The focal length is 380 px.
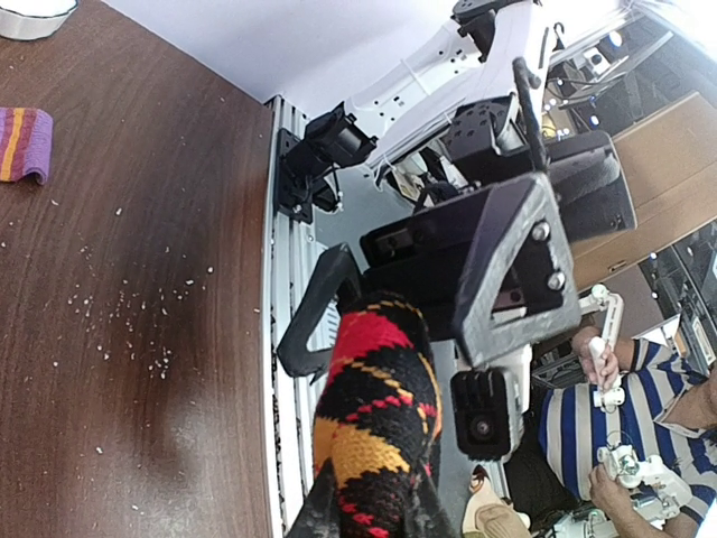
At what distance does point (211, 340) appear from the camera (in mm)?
343

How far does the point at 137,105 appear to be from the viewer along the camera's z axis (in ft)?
1.248

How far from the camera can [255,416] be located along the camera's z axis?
0.343 metres

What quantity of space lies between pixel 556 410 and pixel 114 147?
1.140m

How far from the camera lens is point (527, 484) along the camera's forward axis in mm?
816

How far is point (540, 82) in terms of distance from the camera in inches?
11.96

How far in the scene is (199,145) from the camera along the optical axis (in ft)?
1.465

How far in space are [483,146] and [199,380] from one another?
0.308 metres

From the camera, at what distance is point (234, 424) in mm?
320

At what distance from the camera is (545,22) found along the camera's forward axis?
32.3cm

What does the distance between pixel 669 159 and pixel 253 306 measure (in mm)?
2359

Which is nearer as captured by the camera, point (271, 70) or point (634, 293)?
point (271, 70)

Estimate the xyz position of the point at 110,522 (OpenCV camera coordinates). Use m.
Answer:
(-0.187, 0.175, 0.190)

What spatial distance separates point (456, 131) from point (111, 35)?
512 millimetres

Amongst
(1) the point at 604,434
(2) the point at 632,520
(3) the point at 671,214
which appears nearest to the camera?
(2) the point at 632,520

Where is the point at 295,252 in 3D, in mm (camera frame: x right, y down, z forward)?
(-100, -38, 506)

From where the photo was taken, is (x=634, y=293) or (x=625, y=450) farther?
(x=634, y=293)

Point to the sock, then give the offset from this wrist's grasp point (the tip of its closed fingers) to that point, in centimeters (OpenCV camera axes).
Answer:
[375, 404], offset (0.1, -2.4, -0.8)
